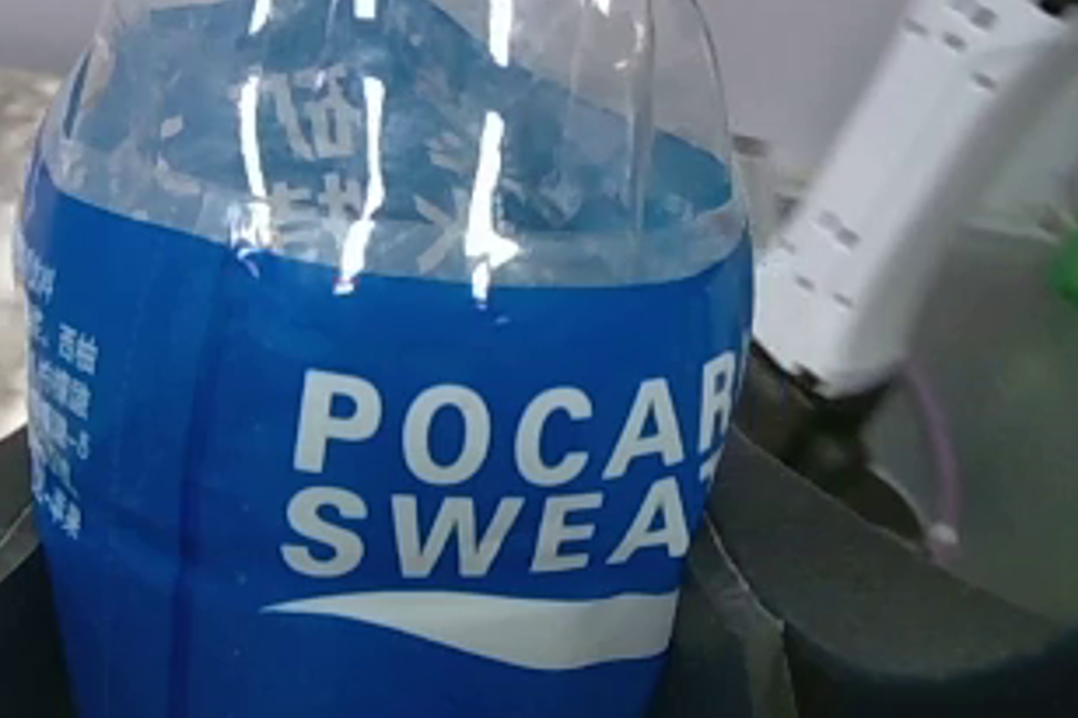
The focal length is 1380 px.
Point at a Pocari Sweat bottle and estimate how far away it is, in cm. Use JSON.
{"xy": [386, 243], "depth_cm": 8.0}
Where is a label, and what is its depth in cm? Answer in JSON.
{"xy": [369, 530], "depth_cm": 8.1}
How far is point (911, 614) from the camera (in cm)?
7.3
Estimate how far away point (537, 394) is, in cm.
8.1
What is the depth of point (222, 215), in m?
0.081
